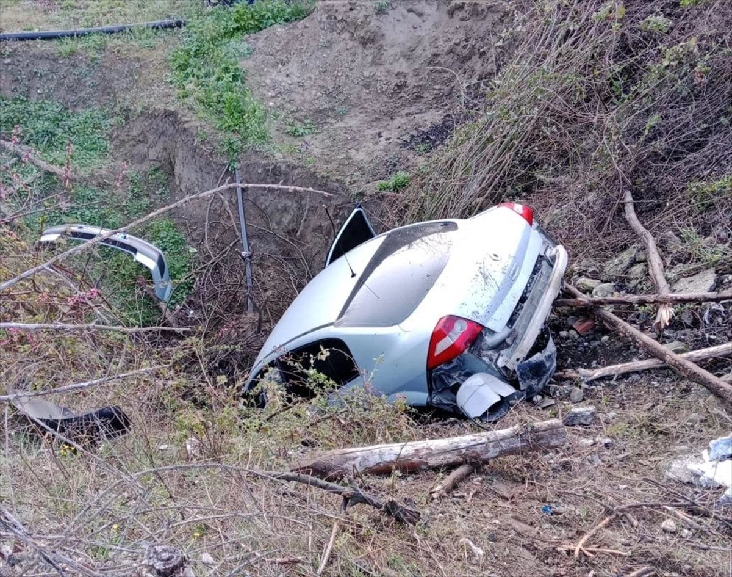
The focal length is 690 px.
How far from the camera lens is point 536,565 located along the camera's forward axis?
119 inches

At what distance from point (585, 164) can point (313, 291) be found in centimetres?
290

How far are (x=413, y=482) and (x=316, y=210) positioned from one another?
16.0 ft

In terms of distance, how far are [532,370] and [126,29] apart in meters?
8.52

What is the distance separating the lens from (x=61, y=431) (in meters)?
4.62

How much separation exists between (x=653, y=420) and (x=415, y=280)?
66.2 inches

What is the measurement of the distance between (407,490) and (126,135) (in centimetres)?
772

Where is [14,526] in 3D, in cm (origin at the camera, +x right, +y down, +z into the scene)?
(-124, 84, 243)

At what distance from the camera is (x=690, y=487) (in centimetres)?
334

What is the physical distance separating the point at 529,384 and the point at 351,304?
1.28m

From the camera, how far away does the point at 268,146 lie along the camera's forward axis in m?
8.41

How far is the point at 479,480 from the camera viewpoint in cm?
364

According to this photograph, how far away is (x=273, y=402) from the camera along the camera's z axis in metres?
4.17

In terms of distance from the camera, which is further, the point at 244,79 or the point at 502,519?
the point at 244,79

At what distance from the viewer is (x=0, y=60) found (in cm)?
1000

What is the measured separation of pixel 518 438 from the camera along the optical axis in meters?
3.55

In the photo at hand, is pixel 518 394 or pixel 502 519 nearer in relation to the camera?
pixel 502 519

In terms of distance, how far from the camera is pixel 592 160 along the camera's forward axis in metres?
6.24

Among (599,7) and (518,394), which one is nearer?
(518,394)

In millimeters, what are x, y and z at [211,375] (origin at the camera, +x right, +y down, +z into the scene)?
(-1477, 827, 6566)

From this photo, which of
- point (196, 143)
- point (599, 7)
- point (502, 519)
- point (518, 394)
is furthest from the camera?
point (196, 143)

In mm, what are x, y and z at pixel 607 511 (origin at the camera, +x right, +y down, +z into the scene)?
(1139, 1051, 3238)

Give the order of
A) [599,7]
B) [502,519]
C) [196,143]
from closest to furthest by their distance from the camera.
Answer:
[502,519], [599,7], [196,143]
